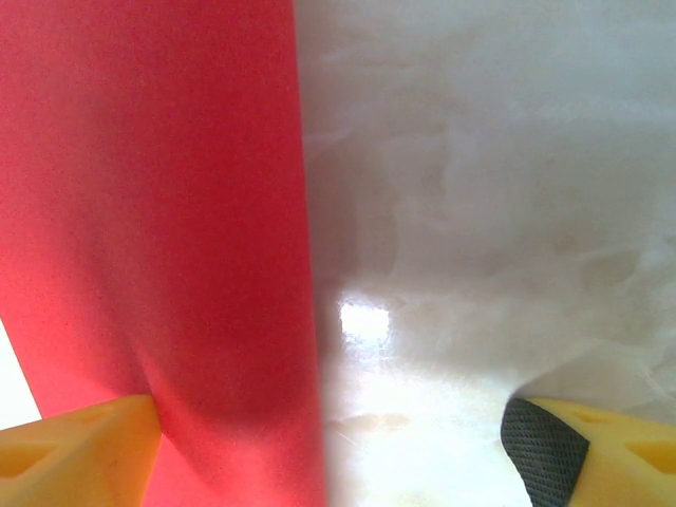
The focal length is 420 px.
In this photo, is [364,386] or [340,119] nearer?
[340,119]

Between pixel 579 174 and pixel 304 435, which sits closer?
pixel 579 174

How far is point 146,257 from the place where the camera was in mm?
78

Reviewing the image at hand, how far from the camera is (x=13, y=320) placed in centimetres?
9.7

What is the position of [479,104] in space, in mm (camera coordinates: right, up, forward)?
(23, 25, 67)

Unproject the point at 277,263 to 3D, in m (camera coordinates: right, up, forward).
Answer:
(-0.011, -0.001, 0.076)

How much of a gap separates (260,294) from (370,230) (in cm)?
2.4

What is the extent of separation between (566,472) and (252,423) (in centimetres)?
6.0

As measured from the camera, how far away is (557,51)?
63mm

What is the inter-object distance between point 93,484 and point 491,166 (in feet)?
0.280

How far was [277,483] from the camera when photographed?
9.4cm

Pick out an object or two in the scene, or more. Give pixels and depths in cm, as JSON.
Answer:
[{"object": "red paper", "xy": [158, 190], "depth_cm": 7.2}]

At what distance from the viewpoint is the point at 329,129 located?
73 millimetres

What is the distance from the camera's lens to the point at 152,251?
77mm

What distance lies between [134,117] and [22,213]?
0.118 feet

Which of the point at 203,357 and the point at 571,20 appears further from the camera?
the point at 203,357

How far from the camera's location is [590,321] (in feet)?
0.259

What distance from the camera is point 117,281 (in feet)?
0.269
